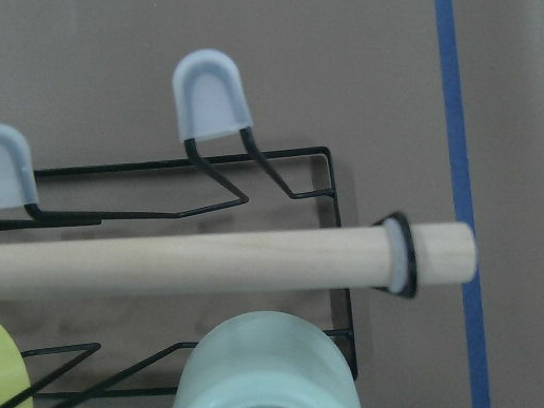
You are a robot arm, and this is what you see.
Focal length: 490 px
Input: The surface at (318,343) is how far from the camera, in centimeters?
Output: The distance between the lens and the surface at (318,343) is 18.2cm.
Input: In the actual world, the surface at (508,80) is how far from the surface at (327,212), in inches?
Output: As the crow flies, the surface at (508,80) to the surface at (327,212) is 5.2in.
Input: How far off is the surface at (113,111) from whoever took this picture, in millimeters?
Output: From the lens, the surface at (113,111) is about 303mm away.
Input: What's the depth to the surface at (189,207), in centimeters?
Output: The surface at (189,207) sits 29.4cm from the camera.
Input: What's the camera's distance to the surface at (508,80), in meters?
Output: The surface at (508,80) is at a depth of 0.298m.
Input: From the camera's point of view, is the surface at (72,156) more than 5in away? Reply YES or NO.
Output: YES
